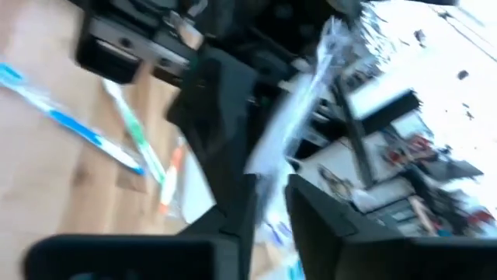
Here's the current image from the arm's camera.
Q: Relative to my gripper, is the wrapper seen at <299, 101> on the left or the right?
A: right
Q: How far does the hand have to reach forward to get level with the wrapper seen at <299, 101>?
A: 1.9 cm
